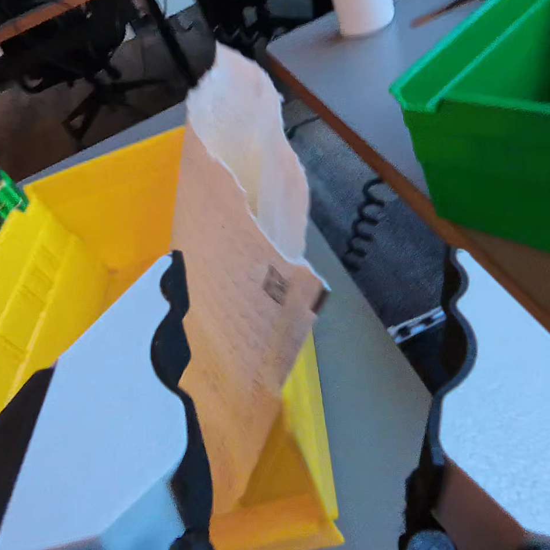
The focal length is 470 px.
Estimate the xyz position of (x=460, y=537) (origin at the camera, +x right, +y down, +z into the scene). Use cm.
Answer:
(2.8, 4.0, 6.7)

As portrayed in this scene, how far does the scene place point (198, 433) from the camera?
7.9 centimetres

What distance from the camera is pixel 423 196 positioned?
1.149 ft

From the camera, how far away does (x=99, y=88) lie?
265.2 cm

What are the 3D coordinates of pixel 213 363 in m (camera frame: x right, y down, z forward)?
(-0.026, 0.040, 0.210)

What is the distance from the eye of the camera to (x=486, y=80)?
312 mm

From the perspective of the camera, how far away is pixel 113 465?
7.2 centimetres

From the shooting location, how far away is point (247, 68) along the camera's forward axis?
260 millimetres

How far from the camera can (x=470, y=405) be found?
0.077 meters

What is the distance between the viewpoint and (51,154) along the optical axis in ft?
9.377

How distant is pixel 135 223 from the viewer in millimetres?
426

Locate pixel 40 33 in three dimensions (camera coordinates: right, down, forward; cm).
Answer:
(-74.9, -78.1, 163.5)
